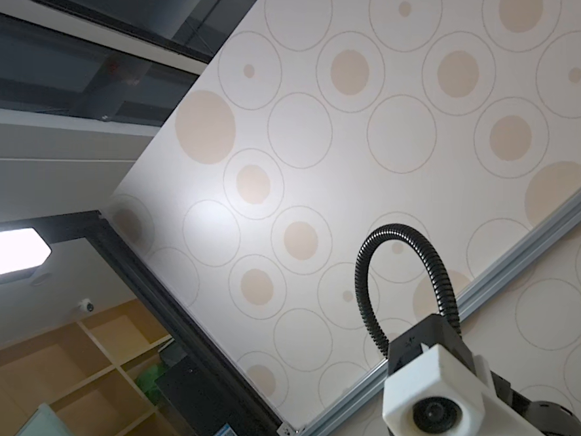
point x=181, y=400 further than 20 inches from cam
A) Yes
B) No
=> A)
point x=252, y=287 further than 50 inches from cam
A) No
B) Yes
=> A)
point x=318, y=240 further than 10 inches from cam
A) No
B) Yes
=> B)
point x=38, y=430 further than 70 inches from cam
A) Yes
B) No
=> A)
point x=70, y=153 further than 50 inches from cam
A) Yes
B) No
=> A)
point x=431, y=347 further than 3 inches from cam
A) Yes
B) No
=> A)
